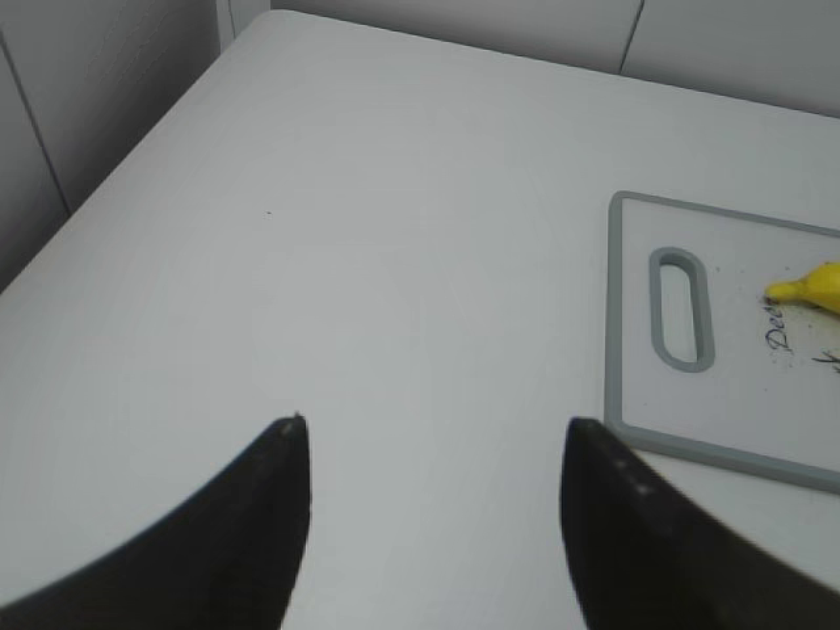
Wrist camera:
For alignment with the board at 744,400, is a left correction of the hand required?
A: No
B: Yes
Answer:
A: No
With 40 cm more along my pointing direction, would I still be short of the board at 744,400?
A: Yes
B: No
Answer:
B: No
